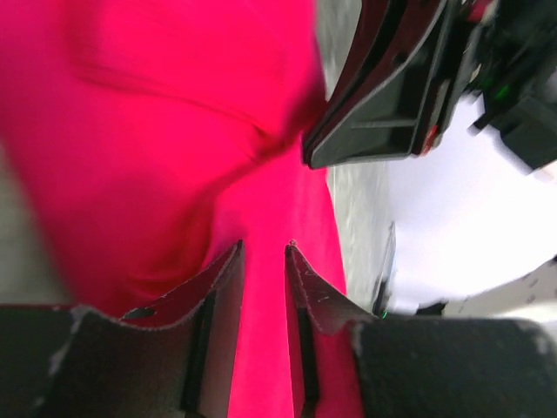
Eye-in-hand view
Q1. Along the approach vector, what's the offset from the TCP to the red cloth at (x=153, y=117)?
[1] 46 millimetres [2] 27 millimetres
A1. [2]

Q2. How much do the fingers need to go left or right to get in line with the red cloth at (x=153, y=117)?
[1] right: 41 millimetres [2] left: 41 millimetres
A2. [2]

